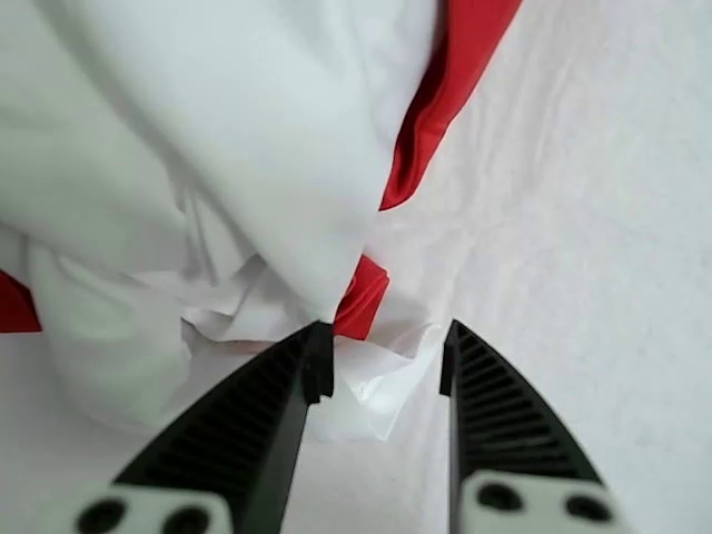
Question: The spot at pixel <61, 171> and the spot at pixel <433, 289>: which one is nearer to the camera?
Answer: spot at pixel <61, 171>

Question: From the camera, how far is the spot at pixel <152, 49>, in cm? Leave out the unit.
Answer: 8.3

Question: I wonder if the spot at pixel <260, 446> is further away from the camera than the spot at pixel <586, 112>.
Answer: No.

